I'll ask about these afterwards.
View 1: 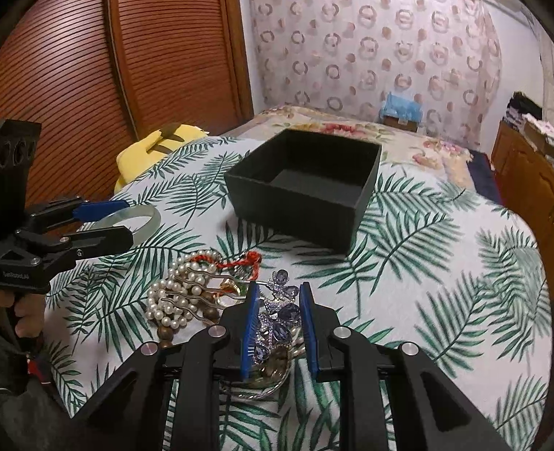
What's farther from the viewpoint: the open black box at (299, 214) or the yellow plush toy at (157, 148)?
The yellow plush toy lies farther out.

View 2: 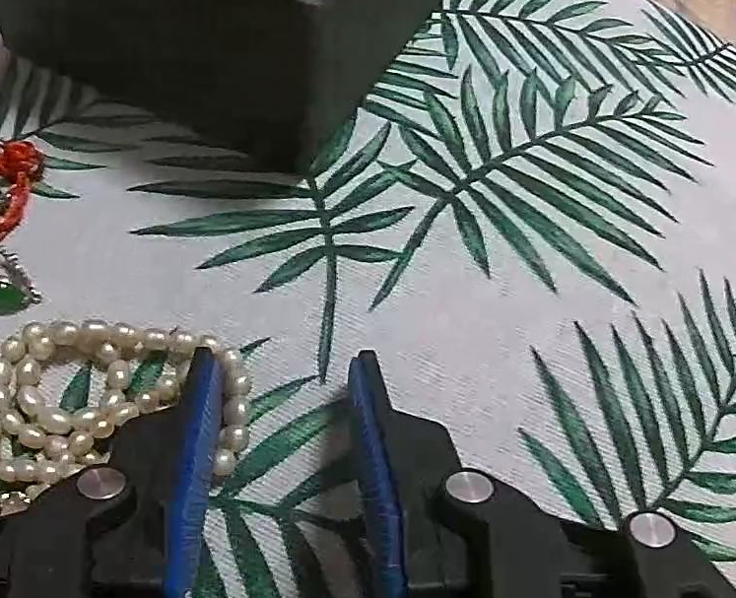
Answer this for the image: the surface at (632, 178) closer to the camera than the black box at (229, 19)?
No.

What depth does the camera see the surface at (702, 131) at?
Somewhere near 20.6 centimeters.

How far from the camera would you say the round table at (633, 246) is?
Looks like 16.8 centimeters.

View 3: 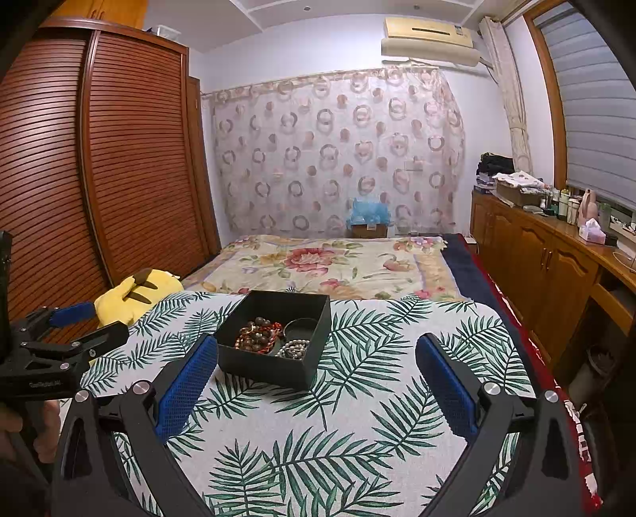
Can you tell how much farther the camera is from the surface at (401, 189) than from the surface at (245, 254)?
Approximately 59.8 centimeters.

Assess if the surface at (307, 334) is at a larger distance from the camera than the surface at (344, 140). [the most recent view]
No.

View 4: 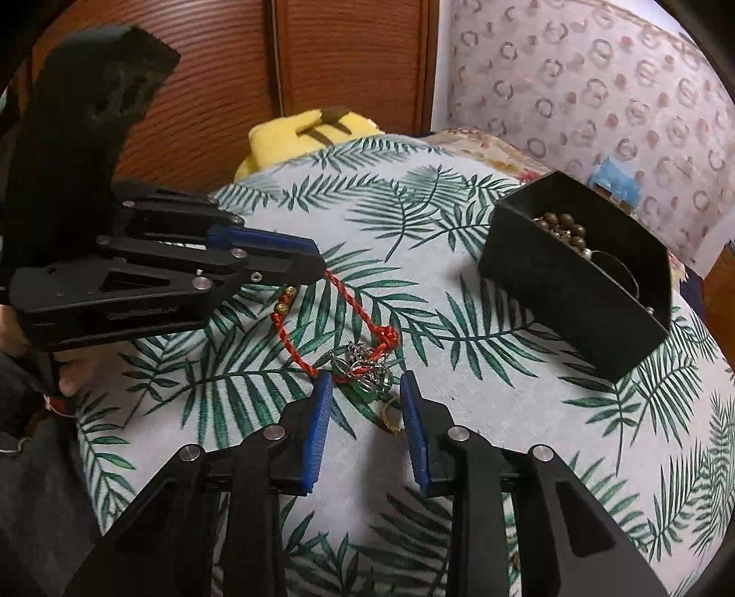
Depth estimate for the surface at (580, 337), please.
Looks like 13.4 centimeters.

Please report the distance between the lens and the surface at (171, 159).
About 55.5 centimeters.

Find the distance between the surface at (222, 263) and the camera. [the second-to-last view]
Close to 124.6 centimeters.

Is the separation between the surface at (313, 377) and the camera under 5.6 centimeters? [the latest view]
No.

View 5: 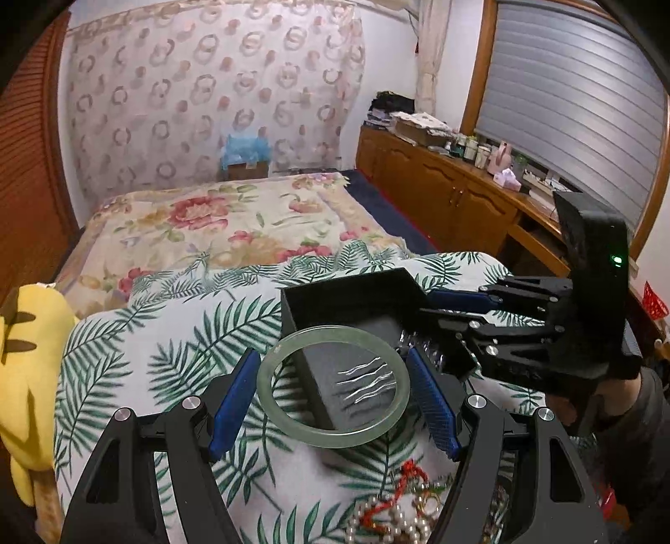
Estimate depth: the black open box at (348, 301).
About 25.0 centimeters from the camera.

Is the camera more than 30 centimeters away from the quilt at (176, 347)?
No.

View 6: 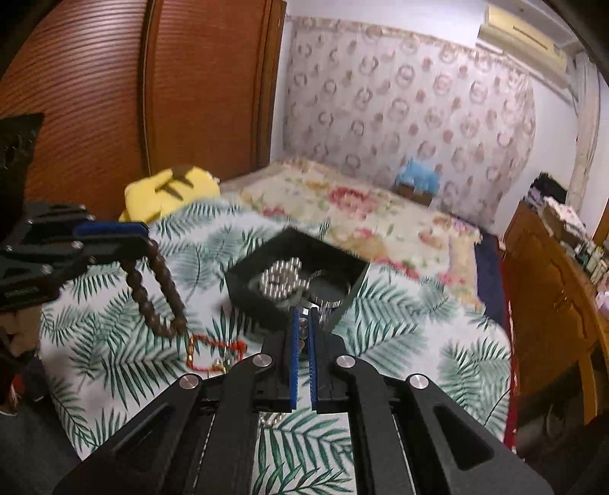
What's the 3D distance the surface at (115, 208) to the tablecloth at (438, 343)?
About 108.4 centimeters, straight-line.

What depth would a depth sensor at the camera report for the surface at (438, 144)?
156.1 centimeters.

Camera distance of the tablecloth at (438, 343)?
I'd say 26.1 centimeters.

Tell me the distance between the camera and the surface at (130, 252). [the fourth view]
Approximately 7.5 centimeters.

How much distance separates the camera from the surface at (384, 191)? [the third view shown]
About 201.3 centimeters from the camera.

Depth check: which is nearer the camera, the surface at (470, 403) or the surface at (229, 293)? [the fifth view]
Going with the surface at (470, 403).

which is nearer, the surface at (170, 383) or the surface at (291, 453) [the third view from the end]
The surface at (291, 453) is the nearer one.

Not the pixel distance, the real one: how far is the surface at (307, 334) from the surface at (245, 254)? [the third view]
Around 109.8 centimeters, point to point.

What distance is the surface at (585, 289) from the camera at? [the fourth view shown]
Roughly 11.8 centimeters from the viewpoint.

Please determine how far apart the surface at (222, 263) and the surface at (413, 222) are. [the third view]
Roughly 161.9 centimeters.

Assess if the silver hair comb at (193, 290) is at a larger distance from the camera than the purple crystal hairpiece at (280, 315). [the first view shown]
Yes.

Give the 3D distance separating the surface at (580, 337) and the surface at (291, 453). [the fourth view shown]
Estimated: 16.5 centimeters.

